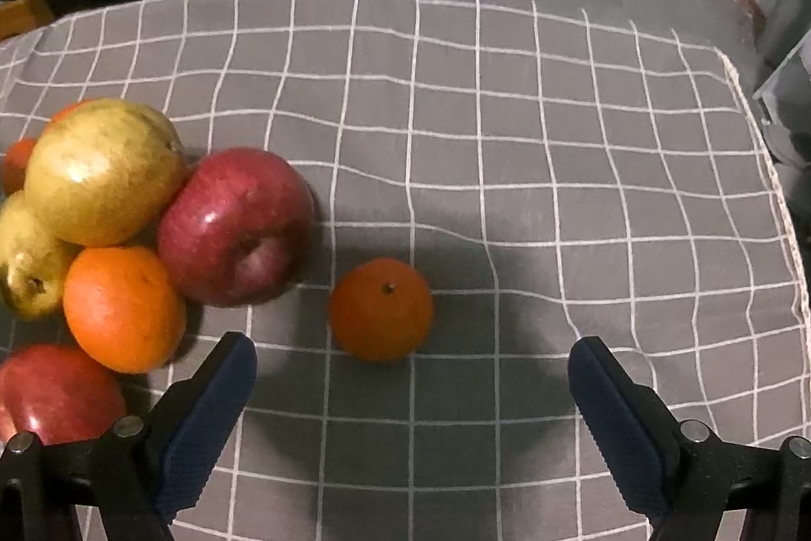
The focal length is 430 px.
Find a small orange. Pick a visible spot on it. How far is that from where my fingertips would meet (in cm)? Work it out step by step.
Where the fingertips would meet: pixel (414, 344), depth ≈ 12.9 cm
Small orange: pixel (380, 308), depth ≈ 16.6 cm
Forward = object depth − fingertip depth = 16.6 − 12.9 = 3.7 cm
Right of the fingertips ≈ -1.3 cm
Down from the fingertips ≈ -0.4 cm
Total distance = √(forward² + right² + down²) = √(3.7² + (-1.3)² + (-0.4)²) = 3.9 cm
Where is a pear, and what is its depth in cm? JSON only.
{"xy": [104, 170], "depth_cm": 12.3}
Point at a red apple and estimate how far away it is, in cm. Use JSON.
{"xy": [234, 232], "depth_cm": 15.7}
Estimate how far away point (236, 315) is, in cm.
19.8
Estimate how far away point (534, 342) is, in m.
0.194
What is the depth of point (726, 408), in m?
0.172
